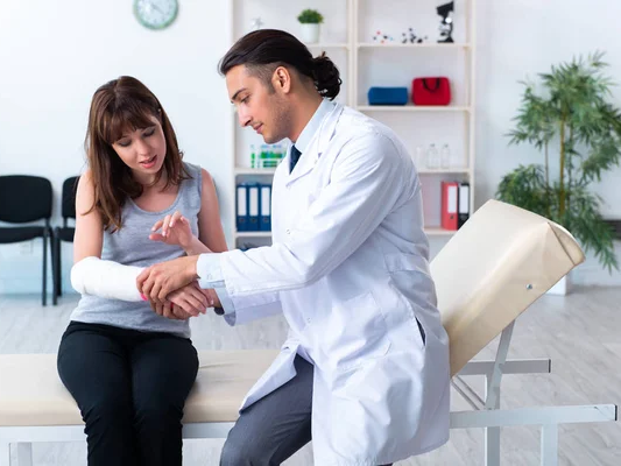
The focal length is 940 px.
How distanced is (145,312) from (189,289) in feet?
0.90

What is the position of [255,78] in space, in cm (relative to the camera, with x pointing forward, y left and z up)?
(186, 11, 31)

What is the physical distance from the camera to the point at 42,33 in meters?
5.20

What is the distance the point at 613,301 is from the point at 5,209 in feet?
10.9

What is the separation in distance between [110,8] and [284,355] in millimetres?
3753

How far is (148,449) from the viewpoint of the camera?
6.17ft

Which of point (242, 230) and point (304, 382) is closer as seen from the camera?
point (304, 382)

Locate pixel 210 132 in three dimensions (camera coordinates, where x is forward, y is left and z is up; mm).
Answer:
(5336, 569, 573)

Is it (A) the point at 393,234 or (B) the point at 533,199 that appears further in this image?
(B) the point at 533,199

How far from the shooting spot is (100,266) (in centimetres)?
208

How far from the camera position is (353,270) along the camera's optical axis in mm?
1807

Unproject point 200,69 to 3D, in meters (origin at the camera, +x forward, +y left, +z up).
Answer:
(5.29, 0.62, 0.92)

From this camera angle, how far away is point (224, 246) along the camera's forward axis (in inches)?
92.6

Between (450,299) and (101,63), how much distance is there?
3654mm

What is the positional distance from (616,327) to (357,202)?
2.96 m

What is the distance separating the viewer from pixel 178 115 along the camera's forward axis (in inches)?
209

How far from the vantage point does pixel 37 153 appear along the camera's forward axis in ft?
17.3

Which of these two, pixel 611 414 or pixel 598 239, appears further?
pixel 598 239

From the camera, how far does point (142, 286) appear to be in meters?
1.93

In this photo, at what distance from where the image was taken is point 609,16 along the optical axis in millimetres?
5322

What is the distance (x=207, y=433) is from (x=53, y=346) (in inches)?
89.6
